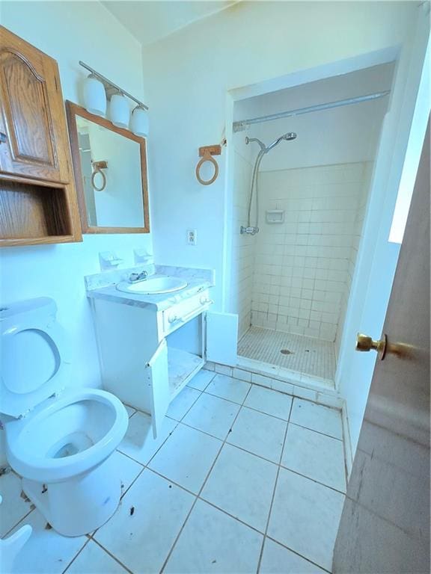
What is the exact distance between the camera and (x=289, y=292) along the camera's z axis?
2.52 meters

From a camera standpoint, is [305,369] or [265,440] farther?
[305,369]

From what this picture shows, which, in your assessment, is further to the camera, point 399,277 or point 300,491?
point 300,491

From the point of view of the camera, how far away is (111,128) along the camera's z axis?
144 centimetres

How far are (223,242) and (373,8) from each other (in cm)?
136

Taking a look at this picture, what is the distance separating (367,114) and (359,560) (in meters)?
2.62

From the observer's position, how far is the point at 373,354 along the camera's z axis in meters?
1.06

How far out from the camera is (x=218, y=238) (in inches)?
65.1

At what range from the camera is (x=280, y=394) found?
5.49ft

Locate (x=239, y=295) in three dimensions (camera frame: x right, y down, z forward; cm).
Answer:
(25, 9, 226)

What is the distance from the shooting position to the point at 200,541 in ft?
2.91

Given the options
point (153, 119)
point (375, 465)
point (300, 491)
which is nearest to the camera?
point (375, 465)

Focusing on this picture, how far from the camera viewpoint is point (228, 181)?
1.60m

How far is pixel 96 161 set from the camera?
4.56 ft

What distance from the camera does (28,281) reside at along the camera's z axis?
3.67 feet

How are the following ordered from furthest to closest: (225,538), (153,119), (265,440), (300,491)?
(153,119) → (265,440) → (300,491) → (225,538)

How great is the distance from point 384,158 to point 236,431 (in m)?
1.79

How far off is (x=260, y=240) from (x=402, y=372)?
7.17ft

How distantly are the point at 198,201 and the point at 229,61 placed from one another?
2.72 feet

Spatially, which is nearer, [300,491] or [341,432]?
[300,491]

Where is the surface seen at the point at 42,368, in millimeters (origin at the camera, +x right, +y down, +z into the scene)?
(-802, 379, 1026)

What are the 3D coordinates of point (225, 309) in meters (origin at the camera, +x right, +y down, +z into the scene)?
(0.08, 0.19, 1.85)

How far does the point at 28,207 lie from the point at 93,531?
4.86ft
